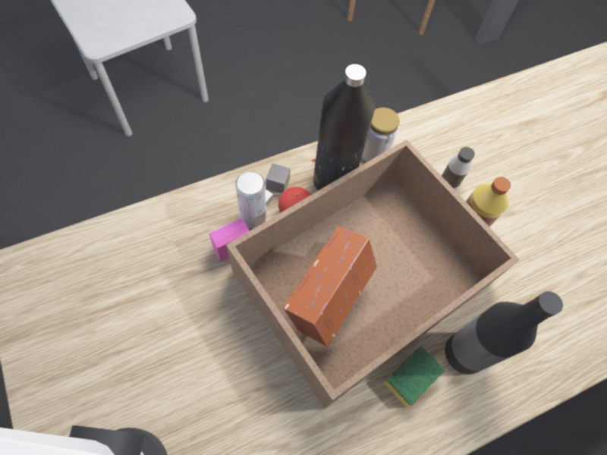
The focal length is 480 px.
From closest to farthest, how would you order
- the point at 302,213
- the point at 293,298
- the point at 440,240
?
the point at 293,298 → the point at 302,213 → the point at 440,240

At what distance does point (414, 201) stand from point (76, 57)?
202.4cm

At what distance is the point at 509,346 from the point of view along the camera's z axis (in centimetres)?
68.0

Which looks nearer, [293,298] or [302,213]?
[293,298]

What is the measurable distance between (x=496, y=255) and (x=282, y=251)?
39.1 centimetres

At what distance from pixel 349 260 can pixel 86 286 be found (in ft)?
1.604

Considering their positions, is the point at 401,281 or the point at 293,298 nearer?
the point at 293,298

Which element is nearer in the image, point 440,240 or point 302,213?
point 302,213

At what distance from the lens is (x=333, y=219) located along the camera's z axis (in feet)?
3.189

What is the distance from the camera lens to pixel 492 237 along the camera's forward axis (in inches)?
33.12

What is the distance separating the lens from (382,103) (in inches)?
90.37

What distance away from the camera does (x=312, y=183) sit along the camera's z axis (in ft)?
3.317

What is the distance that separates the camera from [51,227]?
192.3cm

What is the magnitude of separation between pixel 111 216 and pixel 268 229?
340mm

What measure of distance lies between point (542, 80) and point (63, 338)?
1191 mm

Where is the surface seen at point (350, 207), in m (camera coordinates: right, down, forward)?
(0.097, -0.041, 0.986)

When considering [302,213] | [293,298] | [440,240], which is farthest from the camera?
[440,240]

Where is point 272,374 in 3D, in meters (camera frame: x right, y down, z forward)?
(-0.053, 0.254, 0.836)

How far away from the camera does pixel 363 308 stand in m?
0.893

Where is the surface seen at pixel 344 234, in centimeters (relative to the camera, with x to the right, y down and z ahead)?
(6.8, 1.2, 81.1)

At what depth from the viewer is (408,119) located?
3.606 feet

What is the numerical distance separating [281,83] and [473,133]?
4.618 feet

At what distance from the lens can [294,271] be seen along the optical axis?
0.918m
